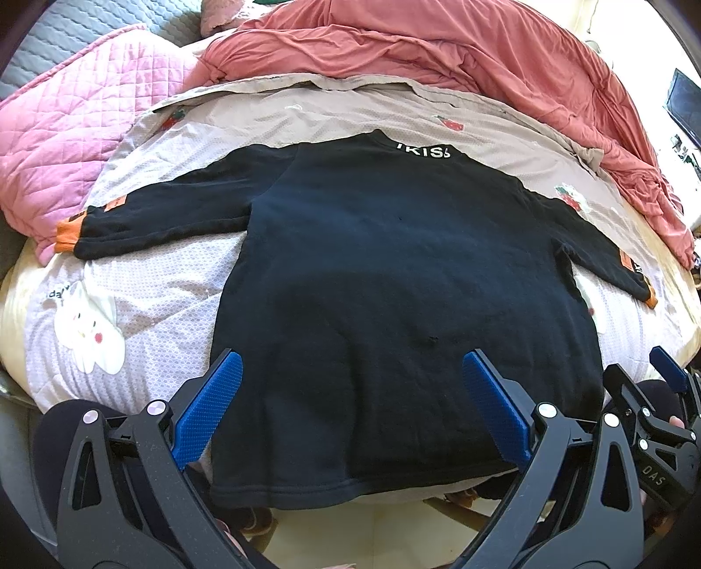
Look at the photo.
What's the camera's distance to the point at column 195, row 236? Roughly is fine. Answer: 0.26 meters.
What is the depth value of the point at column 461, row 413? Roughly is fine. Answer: 0.19 meters.
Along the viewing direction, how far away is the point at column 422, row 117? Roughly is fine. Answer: 0.45 meters.
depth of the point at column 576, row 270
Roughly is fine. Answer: 0.29 meters.
